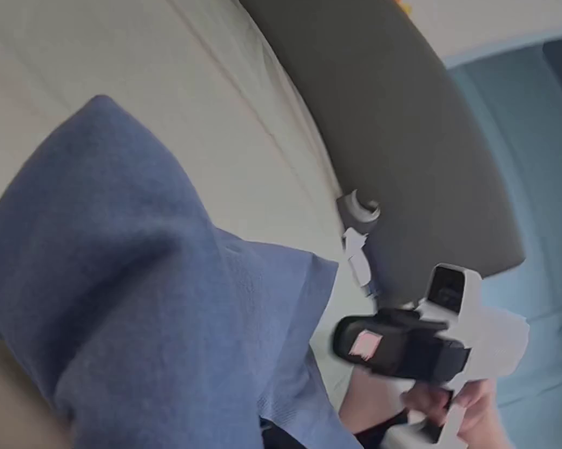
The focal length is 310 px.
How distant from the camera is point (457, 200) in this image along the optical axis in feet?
2.649

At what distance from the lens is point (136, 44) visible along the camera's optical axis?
0.183 meters

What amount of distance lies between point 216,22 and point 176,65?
28.1 centimetres

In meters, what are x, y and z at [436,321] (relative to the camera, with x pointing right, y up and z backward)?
(0.141, -0.077, -0.246)

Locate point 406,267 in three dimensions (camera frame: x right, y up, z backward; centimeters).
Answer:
(36.5, -11.1, -85.2)

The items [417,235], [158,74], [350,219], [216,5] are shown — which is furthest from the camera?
[417,235]

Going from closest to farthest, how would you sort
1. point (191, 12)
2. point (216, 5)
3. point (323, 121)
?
point (191, 12) → point (216, 5) → point (323, 121)

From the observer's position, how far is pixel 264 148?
35.2cm

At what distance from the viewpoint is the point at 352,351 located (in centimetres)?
21.0

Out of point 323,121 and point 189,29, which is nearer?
point 189,29

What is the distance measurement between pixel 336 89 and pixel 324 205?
550mm

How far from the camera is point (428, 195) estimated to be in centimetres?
83.7

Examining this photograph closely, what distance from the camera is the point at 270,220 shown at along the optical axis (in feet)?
0.923

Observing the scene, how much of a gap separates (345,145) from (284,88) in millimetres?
263

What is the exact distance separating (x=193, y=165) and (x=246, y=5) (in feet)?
3.983

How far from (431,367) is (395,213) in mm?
703

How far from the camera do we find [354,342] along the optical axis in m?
0.211

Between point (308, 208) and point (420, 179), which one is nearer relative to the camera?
point (308, 208)

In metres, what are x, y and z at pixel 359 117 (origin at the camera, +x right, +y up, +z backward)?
(0.251, 0.327, -0.915)

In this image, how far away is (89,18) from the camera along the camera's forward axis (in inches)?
5.71

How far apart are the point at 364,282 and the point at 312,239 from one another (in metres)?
0.340

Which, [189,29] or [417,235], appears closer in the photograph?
[189,29]

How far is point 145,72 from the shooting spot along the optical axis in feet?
0.589
